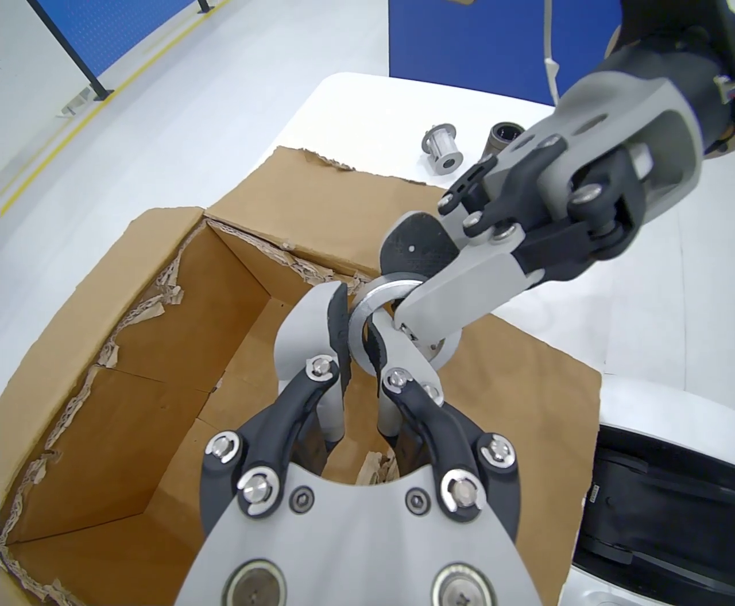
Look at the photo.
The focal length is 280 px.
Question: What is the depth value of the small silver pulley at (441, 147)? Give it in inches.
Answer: 16.5 in or so.

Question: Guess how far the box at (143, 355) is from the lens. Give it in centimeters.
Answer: Depth: 23.3 cm.

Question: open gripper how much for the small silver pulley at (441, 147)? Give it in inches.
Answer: Best guess: 1.8 in.

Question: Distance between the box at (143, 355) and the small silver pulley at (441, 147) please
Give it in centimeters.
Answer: Looks like 47.0 cm.

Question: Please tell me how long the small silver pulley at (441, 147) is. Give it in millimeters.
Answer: 77 mm end to end.

